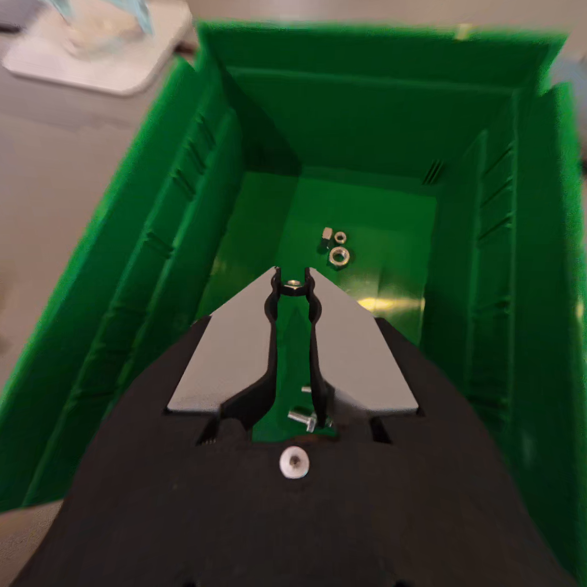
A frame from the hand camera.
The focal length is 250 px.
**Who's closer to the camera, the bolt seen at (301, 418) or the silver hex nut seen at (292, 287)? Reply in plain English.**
the silver hex nut

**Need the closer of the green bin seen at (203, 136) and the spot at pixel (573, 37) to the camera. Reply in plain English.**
Closer: the green bin seen at (203, 136)

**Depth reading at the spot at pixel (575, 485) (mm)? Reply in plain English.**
Maybe 78 mm.

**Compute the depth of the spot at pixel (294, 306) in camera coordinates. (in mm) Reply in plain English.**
I'd say 203 mm.

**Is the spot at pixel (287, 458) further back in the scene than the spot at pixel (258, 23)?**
Nope.

